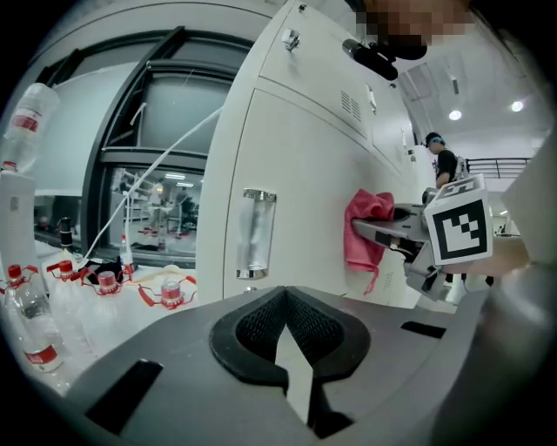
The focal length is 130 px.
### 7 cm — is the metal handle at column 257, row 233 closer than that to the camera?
No

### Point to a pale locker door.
column 305, row 165

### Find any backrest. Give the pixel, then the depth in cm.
I'd need a view that shows the backrest, and this one doesn't.

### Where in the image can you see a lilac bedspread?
The camera can't see the lilac bedspread from here.

